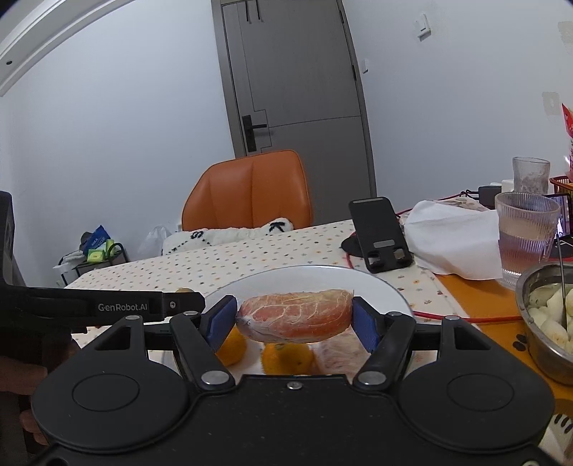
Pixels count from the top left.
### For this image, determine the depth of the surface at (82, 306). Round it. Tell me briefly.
The distance between the lens and the surface at (82, 306) is 9 centimetres.

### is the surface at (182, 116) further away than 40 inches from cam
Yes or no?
yes

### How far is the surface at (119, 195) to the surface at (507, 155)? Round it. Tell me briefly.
The distance from the surface at (119, 195) to the surface at (507, 155) is 216 centimetres.

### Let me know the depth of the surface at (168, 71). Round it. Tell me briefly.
The distance from the camera to the surface at (168, 71) is 139 centimetres.

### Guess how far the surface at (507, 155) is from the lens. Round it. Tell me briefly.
The camera is separated from the surface at (507, 155) by 57 centimetres.

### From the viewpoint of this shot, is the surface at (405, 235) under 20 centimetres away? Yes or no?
no

